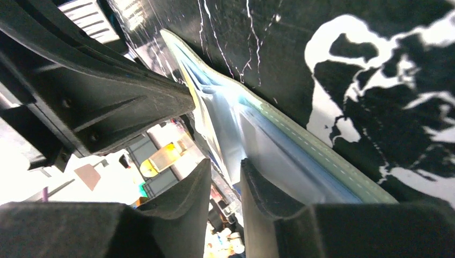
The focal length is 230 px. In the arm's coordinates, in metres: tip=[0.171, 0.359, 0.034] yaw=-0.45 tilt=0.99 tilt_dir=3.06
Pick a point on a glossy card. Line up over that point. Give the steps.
Glossy card: at (215, 126)
Spot straight below the gripper: (228, 158)
Gap right in the image ≈ -0.017 m
Gap up in the image ≈ 0.017 m
Image right, in the arm's axes = (cos(yaw), sin(yaw)) = (cos(-0.45), sin(-0.45)) = (0.900, -0.435)
Image up, in the arm's axes = (-sin(yaw), cos(yaw)) = (0.435, 0.900)
Move = gap right · image right + gap up · image up = -0.017 · (0.900, -0.435) + 0.017 · (0.435, 0.900) = (-0.008, 0.023) m
New position = tip + move = (0.171, 0.359) + (-0.008, 0.023) = (0.163, 0.382) m
Distance to move = √((-0.008)² + 0.023²) = 0.024 m
Already lined up (within 0.02 m)? 0.024 ≥ 0.02, so no
